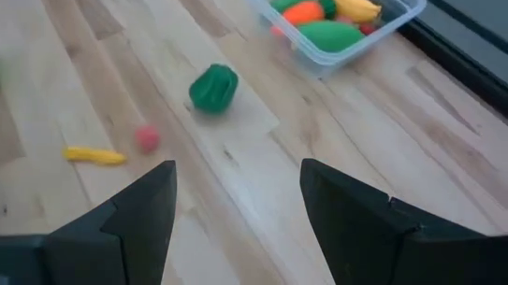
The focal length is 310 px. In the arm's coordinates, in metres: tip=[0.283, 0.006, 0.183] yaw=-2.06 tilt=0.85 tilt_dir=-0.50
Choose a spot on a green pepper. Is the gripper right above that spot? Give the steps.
Green pepper: pixel (212, 89)
Spot straight below the gripper: (221, 240)
Offset right in the image ≈ -0.009 m
Offset up in the image ≈ 0.145 m
Image right, in the arm's axes = (cos(yaw), sin(yaw)) = (cos(-2.06), sin(-2.06)) = (-0.470, -0.883)
Image up, in the arm's axes = (-sin(yaw), cos(yaw)) = (0.883, -0.470)
Move = offset right × image right + offset up × image up = -0.009 × (-0.470, -0.883) + 0.145 × (0.883, -0.470) = (0.132, -0.060) m
New position = tip + move = (0.283, 0.006) + (0.132, -0.060) = (0.415, -0.054) m
Distance to move = √(0.132² + (-0.060)²) = 0.145 m
Lined up (within 0.02 m)? 0.145 ≥ 0.02, so no
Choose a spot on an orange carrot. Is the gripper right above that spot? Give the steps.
Orange carrot: pixel (306, 12)
Spot straight below the gripper: (221, 240)
Offset right in the image ≈ 0.111 m
Offset up in the image ≈ 0.266 m
Image right, in the arm's axes = (cos(yaw), sin(yaw)) = (cos(-2.06), sin(-2.06)) = (-0.470, -0.883)
Image up, in the arm's axes = (-sin(yaw), cos(yaw)) = (0.883, -0.470)
Move = offset right × image right + offset up × image up = 0.111 × (-0.470, -0.883) + 0.266 × (0.883, -0.470) = (0.183, -0.223) m
New position = tip + move = (0.283, 0.006) + (0.183, -0.223) = (0.466, -0.217) m
Distance to move = √(0.183² + (-0.223)²) = 0.288 m
Lined up (within 0.02 m)? 0.288 ≥ 0.02, so no
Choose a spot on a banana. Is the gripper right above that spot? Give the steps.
Banana: pixel (355, 7)
Spot straight below the gripper: (221, 240)
Offset right in the image ≈ 0.177 m
Offset up in the image ≈ 0.278 m
Image right, in the arm's axes = (cos(yaw), sin(yaw)) = (cos(-2.06), sin(-2.06)) = (-0.470, -0.883)
Image up, in the arm's axes = (-sin(yaw), cos(yaw)) = (0.883, -0.470)
Move = offset right × image right + offset up × image up = 0.177 × (-0.470, -0.883) + 0.278 × (0.883, -0.470) = (0.162, -0.287) m
New position = tip + move = (0.283, 0.006) + (0.162, -0.287) = (0.445, -0.281) m
Distance to move = √(0.162² + (-0.287)²) = 0.330 m
Lined up (within 0.02 m)? 0.330 ≥ 0.02, so no
